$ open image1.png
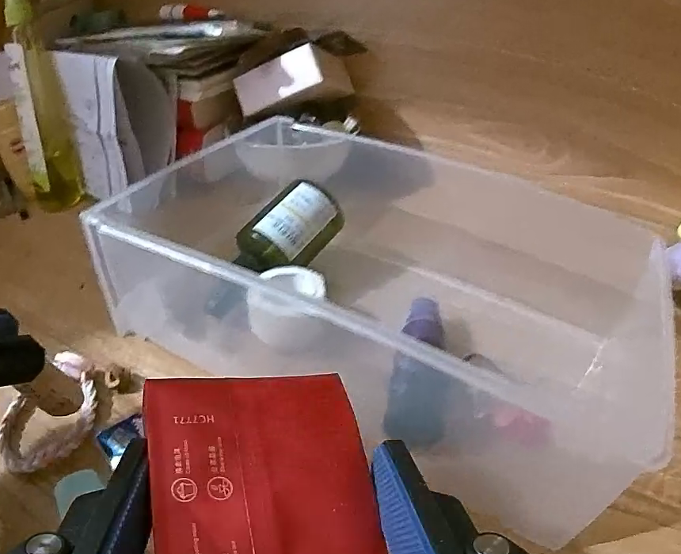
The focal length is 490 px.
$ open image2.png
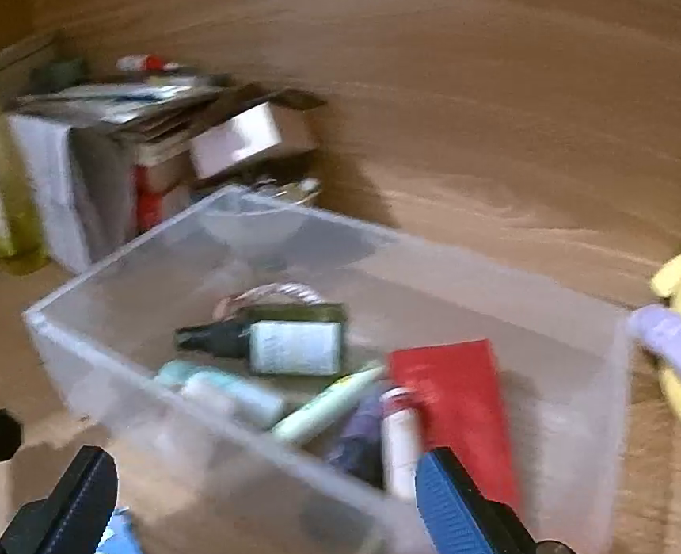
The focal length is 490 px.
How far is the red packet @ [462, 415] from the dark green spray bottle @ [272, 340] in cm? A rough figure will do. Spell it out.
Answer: Ten centimetres
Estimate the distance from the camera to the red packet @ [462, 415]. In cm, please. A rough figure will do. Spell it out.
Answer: Twenty-three centimetres
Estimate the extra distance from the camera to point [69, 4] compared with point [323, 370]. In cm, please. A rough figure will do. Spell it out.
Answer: Sixteen centimetres
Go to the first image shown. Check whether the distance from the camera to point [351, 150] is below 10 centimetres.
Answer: No
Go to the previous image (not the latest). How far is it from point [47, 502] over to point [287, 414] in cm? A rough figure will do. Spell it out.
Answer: Thirteen centimetres
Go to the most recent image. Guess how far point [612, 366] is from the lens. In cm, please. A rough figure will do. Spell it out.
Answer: Twenty-one centimetres
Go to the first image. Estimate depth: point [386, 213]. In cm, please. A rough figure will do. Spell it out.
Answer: Thirty-two centimetres
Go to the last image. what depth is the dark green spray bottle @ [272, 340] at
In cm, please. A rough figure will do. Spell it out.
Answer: Twenty-five centimetres
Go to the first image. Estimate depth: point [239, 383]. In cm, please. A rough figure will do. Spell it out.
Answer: Twelve centimetres
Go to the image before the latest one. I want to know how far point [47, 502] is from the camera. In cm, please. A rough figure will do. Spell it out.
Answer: Sixteen centimetres
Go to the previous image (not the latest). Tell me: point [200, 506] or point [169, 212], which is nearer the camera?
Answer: Point [200, 506]
